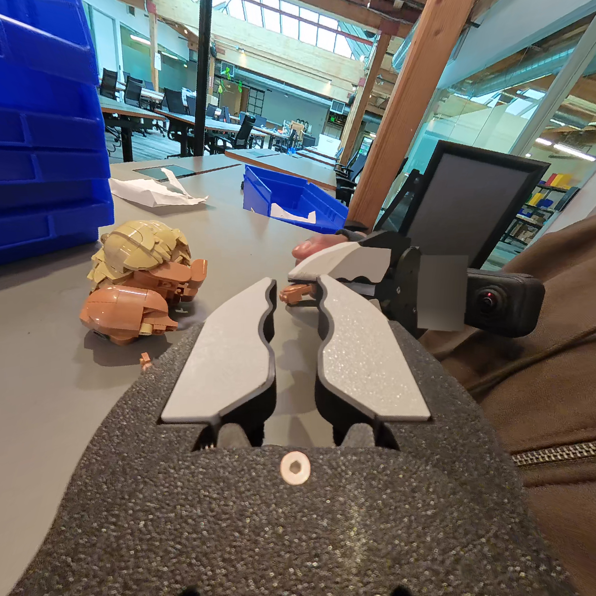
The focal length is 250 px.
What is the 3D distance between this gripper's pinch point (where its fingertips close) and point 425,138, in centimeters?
536.0

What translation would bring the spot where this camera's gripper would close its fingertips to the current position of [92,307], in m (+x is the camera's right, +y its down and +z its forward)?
(-0.135, 0.016, 0.021)

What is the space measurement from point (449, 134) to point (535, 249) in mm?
4661

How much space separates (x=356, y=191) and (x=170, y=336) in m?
1.638

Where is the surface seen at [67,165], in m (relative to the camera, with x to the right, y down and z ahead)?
(-0.207, -0.119, 0.224)

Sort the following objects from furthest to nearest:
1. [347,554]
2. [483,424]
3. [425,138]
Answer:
[425,138], [483,424], [347,554]

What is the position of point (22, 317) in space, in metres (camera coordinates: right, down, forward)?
(-0.211, 0.015, 0.191)

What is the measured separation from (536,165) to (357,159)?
4807 mm

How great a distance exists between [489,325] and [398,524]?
185 mm

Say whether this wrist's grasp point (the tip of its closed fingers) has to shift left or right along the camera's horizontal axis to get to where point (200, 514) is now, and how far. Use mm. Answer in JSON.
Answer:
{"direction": "left", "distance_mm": 16}

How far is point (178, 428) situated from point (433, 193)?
0.820 meters

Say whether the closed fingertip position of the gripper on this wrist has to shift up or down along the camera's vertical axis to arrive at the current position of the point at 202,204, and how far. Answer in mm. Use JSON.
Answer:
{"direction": "up", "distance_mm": 178}

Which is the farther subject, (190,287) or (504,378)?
(190,287)

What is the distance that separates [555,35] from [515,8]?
0.552m

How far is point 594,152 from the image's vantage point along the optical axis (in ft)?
12.033

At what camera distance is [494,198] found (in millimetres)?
631

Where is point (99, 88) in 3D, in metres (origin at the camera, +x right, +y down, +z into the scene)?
(-3.196, -3.386, 4.032)

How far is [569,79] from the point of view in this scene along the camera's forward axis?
1932 mm

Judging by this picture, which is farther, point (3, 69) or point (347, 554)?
point (3, 69)

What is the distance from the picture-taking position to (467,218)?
675mm

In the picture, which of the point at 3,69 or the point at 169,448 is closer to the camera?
the point at 169,448

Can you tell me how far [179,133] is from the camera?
370.9cm

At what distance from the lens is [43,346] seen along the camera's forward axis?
0.176 metres

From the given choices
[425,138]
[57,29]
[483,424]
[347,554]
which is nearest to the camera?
[347,554]

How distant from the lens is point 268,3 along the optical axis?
4.726m

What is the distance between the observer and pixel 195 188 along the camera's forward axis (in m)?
0.841

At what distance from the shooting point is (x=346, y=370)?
0.075m
